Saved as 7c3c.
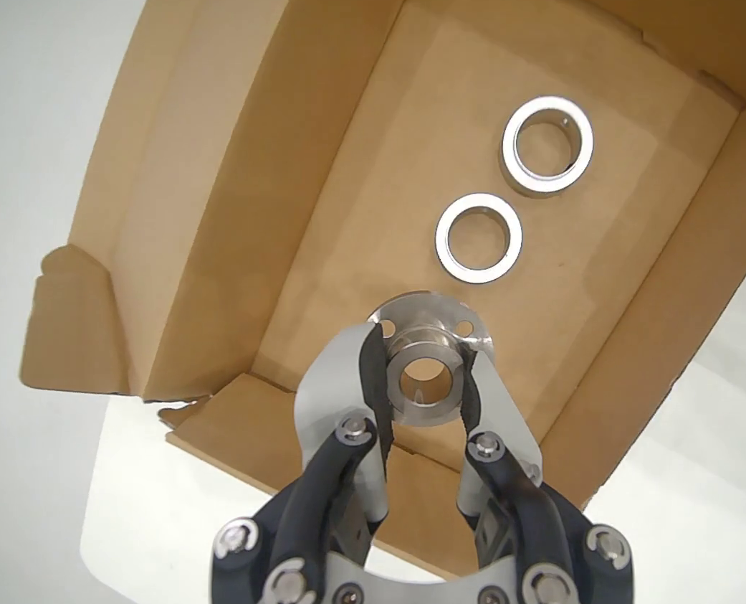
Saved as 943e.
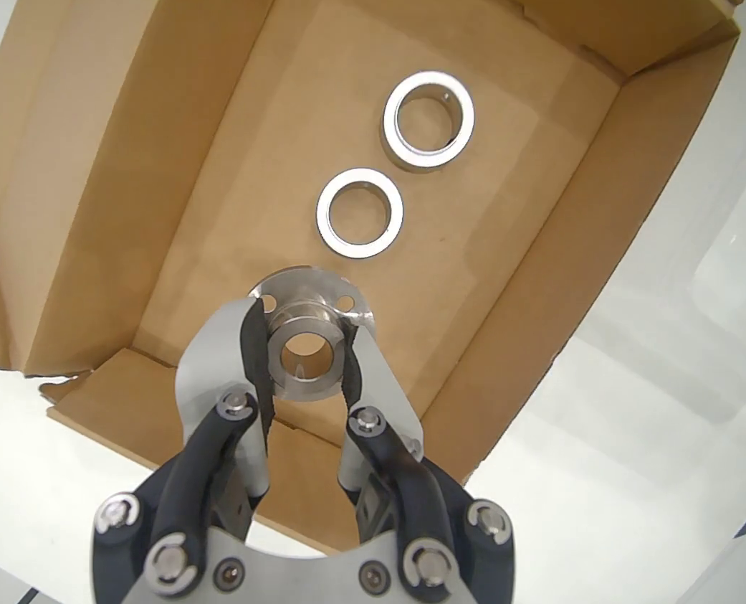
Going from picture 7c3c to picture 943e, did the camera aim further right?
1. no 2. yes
2
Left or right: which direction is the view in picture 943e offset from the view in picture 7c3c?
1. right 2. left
1
